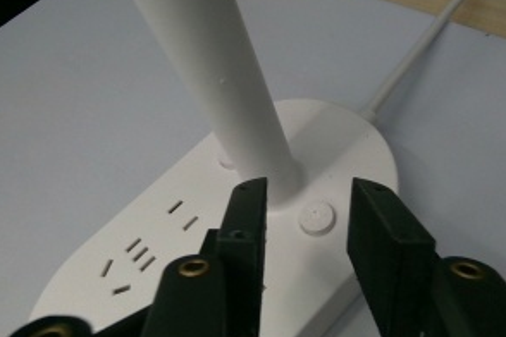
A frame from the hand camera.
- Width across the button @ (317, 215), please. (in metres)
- About 0.013 metres.
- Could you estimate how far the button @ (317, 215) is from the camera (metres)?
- It's roughly 0.144 metres from the lens.
